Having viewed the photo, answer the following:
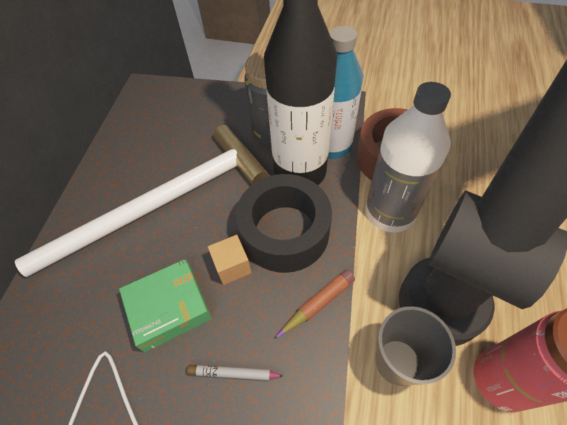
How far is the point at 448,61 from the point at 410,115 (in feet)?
1.284

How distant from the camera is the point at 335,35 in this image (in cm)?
42.6

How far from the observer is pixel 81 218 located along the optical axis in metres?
0.519

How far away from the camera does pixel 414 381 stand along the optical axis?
1.061 feet

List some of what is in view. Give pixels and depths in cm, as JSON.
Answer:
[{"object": "block", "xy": [229, 259], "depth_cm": 43.7}, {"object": "bottle", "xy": [410, 160], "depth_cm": 37.7}, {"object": "hammer", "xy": [147, 202], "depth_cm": 50.1}, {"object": "marker", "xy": [320, 300], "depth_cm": 42.7}]

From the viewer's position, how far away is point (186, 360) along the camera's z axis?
1.358 ft

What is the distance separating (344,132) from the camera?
51.7cm

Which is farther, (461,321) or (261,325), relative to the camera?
(261,325)

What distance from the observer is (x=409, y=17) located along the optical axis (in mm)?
749

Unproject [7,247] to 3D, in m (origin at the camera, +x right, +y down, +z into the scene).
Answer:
(-0.457, 0.058, 0.633)

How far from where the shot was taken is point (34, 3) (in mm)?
595

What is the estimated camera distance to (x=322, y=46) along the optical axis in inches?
14.39

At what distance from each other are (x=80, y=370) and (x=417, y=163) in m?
0.415

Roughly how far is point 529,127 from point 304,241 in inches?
9.68

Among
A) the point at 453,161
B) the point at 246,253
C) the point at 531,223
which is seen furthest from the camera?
the point at 453,161

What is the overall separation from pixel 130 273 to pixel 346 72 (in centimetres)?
35.5

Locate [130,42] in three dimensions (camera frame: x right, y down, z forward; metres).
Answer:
(-0.336, -0.374, 0.838)

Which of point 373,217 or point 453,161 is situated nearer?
point 373,217
